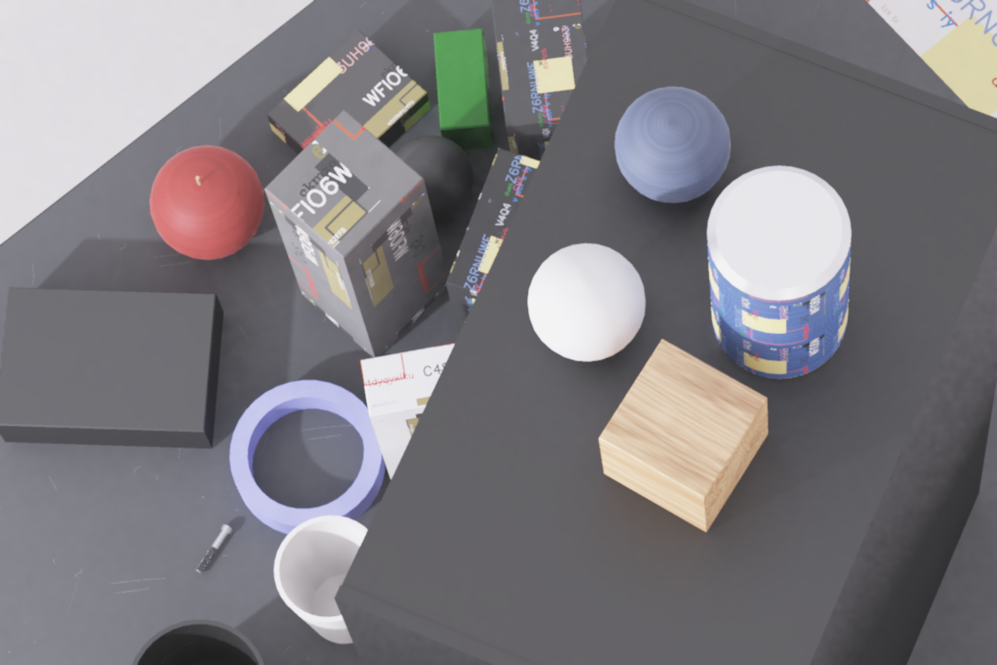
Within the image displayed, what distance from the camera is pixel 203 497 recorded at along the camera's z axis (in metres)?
2.518

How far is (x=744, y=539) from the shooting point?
73.00 inches

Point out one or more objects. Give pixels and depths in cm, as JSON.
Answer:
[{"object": "ball", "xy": [672, 144], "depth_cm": 186.5}]

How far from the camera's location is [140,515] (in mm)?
2518

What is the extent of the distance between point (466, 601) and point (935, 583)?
25.10 inches

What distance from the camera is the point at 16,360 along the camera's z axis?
251.8cm

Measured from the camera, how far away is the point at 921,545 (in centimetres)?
220.1

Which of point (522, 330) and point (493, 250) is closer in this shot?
point (522, 330)

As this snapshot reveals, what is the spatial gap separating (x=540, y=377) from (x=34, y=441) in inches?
28.52

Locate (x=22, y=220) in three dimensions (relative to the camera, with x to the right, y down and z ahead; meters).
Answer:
(-0.384, -0.090, 3.118)

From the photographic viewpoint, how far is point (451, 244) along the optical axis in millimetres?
2564

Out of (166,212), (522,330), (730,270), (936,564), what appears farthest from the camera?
(166,212)

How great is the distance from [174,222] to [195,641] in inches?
11.06

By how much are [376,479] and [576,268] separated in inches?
26.29

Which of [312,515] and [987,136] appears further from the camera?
[312,515]

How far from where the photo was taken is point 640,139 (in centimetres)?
187.0

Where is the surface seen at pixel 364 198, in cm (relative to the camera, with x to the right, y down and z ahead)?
(-8.2, -8.2, 236.9)

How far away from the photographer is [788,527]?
1855 millimetres
